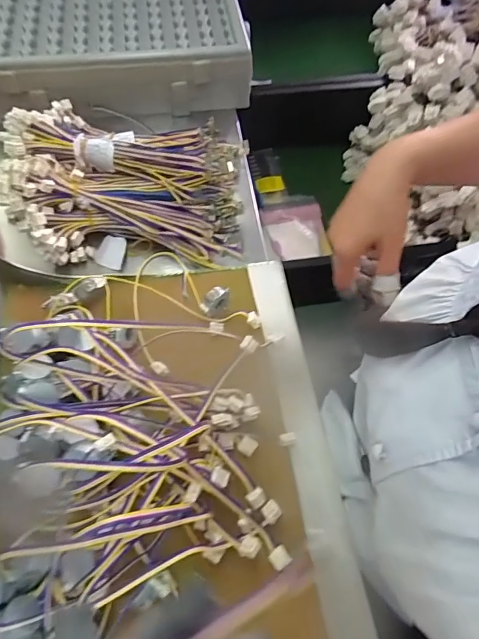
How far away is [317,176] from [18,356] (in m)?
0.849

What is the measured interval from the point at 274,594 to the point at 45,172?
1.494 feet

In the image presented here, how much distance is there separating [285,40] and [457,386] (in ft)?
3.830

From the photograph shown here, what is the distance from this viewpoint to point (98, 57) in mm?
563

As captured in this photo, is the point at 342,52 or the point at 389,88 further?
the point at 342,52

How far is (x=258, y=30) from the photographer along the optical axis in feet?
3.655

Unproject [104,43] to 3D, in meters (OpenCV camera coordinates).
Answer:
(-0.190, -0.386, 0.589)

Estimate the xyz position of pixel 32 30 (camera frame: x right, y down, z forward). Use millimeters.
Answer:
(-299, -415, 601)

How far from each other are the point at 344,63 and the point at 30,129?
93.8 cm

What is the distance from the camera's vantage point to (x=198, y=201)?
51.0cm

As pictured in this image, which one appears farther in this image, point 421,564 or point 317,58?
point 317,58

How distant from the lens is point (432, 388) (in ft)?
0.813

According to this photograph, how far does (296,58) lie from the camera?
112.3 cm

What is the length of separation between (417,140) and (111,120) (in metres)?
0.447

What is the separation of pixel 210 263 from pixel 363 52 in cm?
95.9

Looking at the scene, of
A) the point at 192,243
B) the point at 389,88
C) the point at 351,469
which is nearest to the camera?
the point at 351,469

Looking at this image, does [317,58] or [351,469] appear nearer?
[351,469]

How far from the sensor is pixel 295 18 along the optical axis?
113.2 centimetres

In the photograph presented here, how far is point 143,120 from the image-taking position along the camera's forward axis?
63.2 cm

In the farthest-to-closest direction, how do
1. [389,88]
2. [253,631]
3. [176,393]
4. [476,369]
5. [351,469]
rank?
[389,88] → [351,469] → [176,393] → [476,369] → [253,631]

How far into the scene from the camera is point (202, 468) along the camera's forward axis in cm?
31.7

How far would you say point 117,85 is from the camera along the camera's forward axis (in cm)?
58.6

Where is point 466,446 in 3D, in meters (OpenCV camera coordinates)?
(0.116, 0.065, 0.222)
